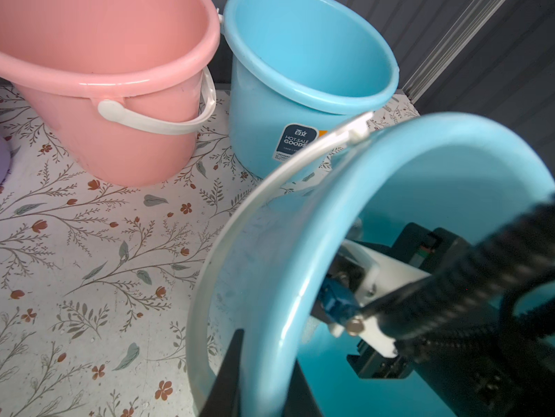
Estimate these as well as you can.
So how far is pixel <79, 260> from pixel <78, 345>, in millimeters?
From pixel <79, 260> to pixel <78, 345> it is 87 millimeters.

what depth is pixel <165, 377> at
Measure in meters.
The range from the camera to pixel <165, 377> is 0.237 meters.

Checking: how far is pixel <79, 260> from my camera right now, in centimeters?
Seen from the camera, pixel <79, 260> lies at a depth of 25.7 centimeters.

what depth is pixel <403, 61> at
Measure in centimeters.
Measured from the camera, pixel <403, 61> is 61.6 centimeters away.

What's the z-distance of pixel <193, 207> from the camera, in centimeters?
Measured from the camera, pixel <193, 207> is 33.0 centimeters away.

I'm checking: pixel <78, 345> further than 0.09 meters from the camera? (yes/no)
yes

